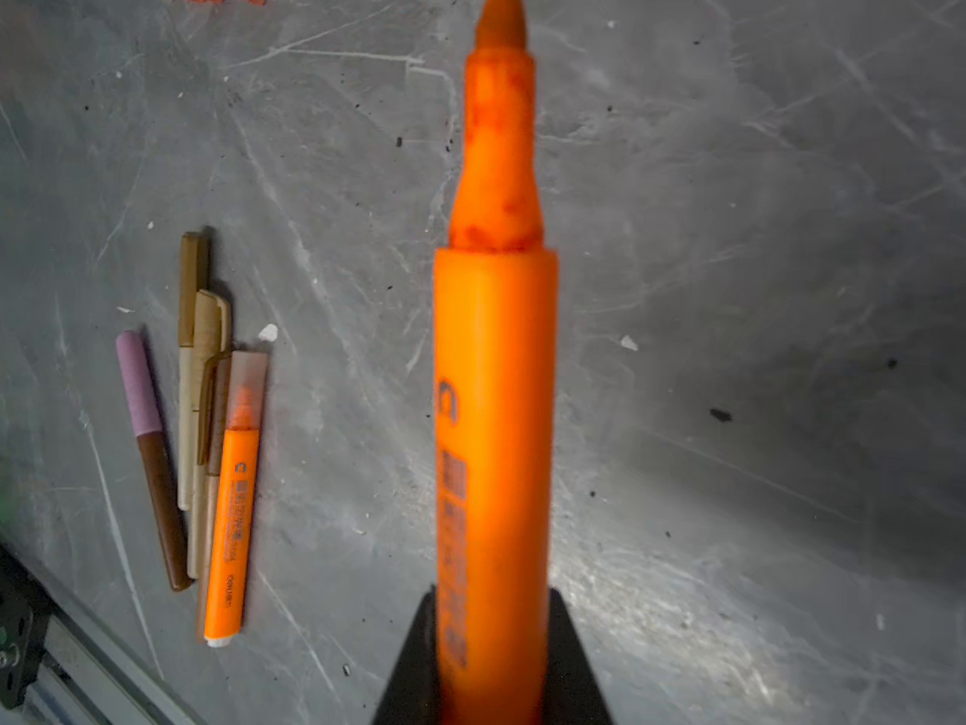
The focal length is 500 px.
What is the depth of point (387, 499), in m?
0.21
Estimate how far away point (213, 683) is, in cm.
25.5
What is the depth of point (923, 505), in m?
0.14
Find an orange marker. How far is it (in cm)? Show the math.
Position in the image: (494, 402)
Opposite edges: (434, 387), (555, 387)
Size in the image = 555 - 434 = 121 px
Actual size ~ 1.4 cm
Distance from the camera = focal length * actual size / size in the image = 500 * 1.4 / 121 = 5.8 cm
